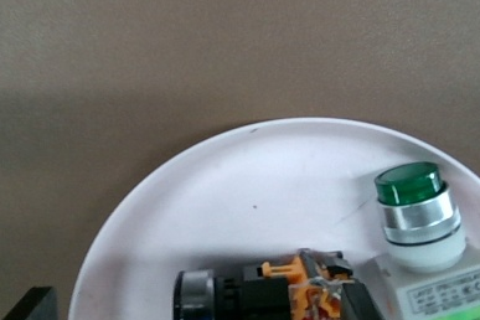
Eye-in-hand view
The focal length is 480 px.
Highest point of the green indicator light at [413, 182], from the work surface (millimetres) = 25
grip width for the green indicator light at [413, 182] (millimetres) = 22
